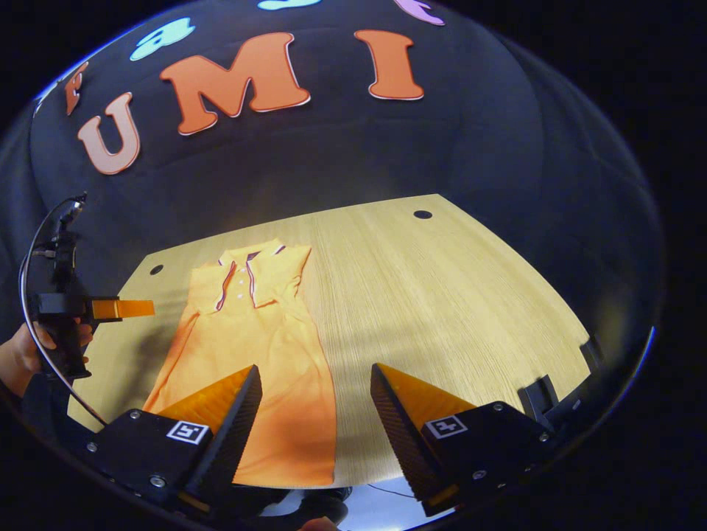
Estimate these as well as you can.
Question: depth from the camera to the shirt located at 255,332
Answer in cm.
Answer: 34.4 cm

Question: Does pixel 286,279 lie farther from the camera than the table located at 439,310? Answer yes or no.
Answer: yes

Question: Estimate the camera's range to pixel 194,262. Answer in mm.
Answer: 538 mm

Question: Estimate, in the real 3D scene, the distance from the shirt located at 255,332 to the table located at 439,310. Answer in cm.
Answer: 30.1 cm

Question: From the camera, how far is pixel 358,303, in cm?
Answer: 39.1 cm

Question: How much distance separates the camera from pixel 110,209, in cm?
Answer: 45.1 cm

